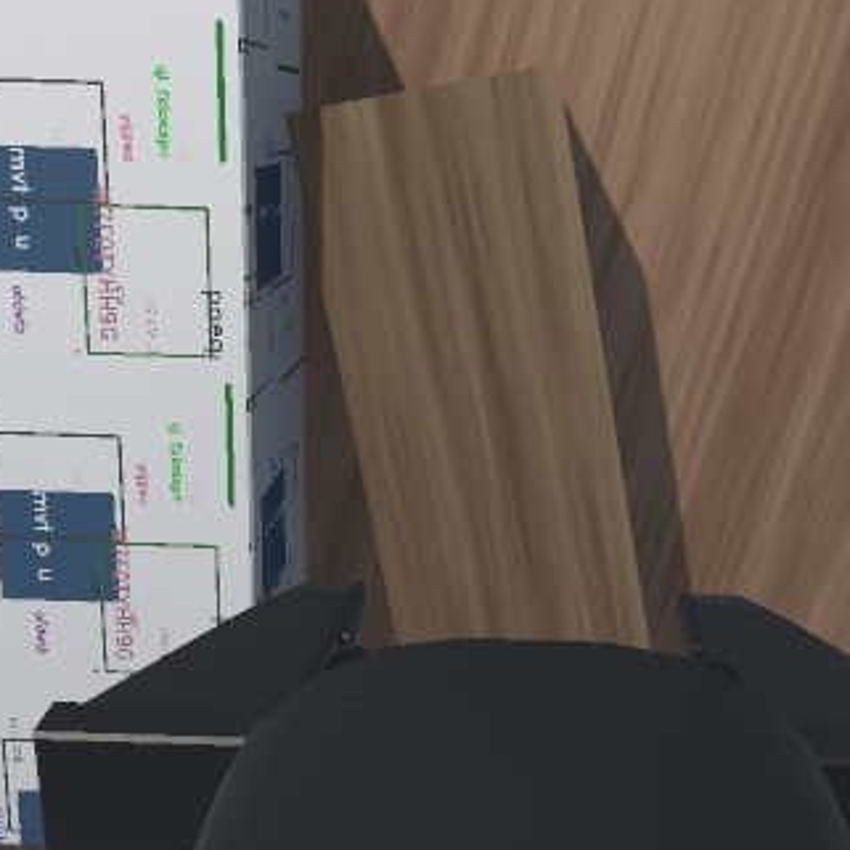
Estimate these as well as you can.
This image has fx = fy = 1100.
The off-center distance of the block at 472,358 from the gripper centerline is 11 mm left.
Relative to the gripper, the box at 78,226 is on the left.
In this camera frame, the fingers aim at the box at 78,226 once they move up.
